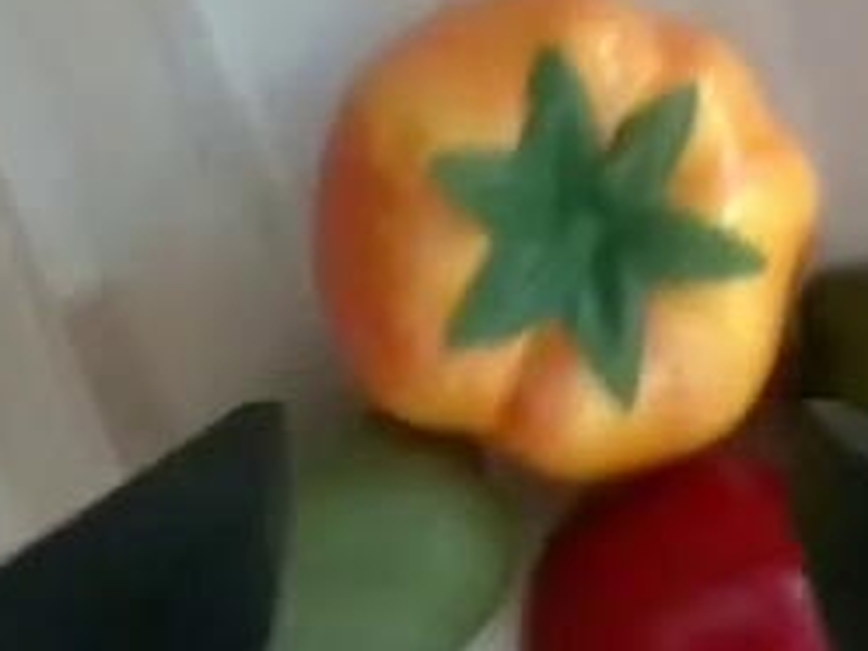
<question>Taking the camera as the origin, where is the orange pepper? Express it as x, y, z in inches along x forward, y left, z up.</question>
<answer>(6.4, -0.6, 0.3)</answer>
